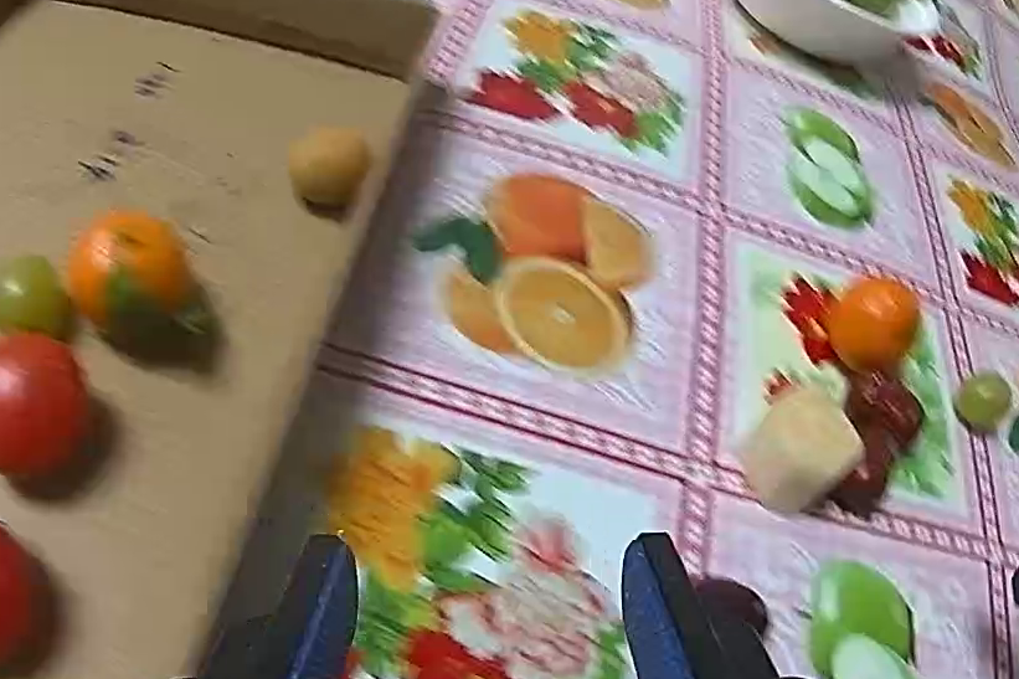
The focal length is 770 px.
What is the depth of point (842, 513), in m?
0.225
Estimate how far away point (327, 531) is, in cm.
18.8
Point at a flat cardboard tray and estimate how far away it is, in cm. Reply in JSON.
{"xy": [350, 236], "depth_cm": 19.7}
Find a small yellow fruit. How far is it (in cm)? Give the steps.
Pixel: (329, 165)
Endpoints: (313, 213), (341, 128)
Size in the image = sqrt((341 - 313)**2 + (213 - 128)**2) = 89 px
Real size ~ 2.9 cm
Distance = focal length * real size / size in the image = 770 * 2.9 / 89 = 25.1 cm
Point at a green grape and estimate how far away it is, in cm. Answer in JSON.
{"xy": [31, 293], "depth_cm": 17.8}
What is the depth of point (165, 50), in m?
0.278
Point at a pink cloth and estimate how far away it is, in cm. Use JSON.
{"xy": [685, 337], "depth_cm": 25.3}
